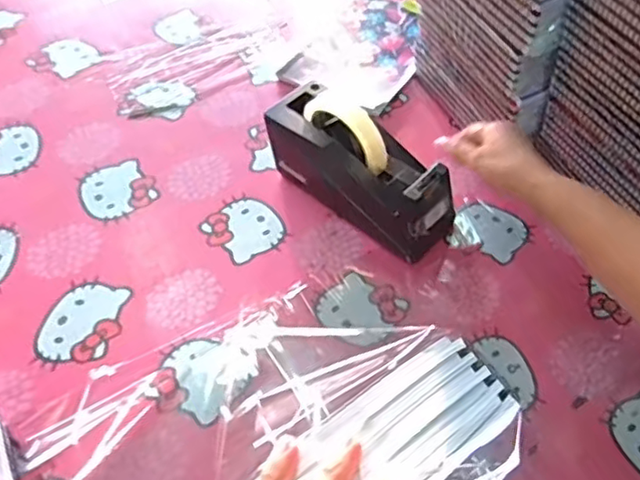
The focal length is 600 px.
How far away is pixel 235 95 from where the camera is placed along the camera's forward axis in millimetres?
789

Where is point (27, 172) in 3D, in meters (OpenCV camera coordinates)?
(-0.313, -0.076, 0.744)

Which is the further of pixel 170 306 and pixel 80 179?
pixel 80 179

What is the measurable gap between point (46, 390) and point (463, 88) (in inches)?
19.80

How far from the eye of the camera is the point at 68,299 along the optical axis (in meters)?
0.64

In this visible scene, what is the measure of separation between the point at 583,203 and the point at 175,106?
1.748ft

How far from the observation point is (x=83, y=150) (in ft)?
2.48

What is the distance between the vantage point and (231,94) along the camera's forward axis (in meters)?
0.79

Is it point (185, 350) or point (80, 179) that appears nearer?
point (185, 350)

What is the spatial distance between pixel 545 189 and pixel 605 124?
5.01 inches

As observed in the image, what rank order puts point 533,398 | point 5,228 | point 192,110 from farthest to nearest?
point 192,110 > point 5,228 > point 533,398

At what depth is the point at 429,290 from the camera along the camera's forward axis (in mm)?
596

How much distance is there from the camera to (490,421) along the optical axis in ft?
1.05

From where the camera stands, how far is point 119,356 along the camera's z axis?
0.59m

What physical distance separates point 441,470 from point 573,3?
0.41 meters

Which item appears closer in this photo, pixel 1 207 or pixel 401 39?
pixel 1 207

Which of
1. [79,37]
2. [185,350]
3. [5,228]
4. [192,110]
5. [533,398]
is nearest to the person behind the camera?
[533,398]

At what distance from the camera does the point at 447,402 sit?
329 millimetres

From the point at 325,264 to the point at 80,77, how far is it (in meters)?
0.44

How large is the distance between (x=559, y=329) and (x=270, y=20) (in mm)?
592

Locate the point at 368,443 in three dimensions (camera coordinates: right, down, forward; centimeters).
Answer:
(2.8, 10.8, 32.4)

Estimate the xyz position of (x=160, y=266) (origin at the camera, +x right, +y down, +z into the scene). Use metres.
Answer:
(-0.152, 0.026, 0.648)

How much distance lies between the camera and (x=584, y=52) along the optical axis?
505mm
